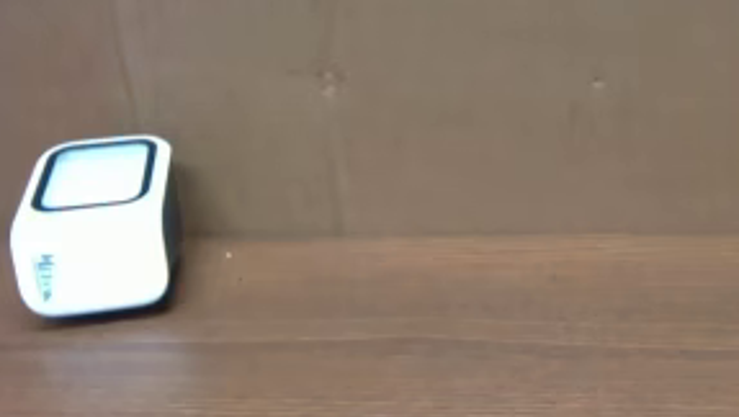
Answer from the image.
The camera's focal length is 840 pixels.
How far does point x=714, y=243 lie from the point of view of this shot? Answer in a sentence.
From the viewpoint of this photo, point x=714, y=243 is 568 mm away.
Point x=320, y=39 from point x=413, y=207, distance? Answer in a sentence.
The distance separating point x=320, y=39 and point x=413, y=207 is roughly 137 mm.
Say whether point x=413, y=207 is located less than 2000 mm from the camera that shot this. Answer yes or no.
Yes.
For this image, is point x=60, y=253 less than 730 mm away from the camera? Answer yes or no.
Yes.
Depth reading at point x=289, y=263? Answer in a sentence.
The image puts point x=289, y=263 at a depth of 614 mm.
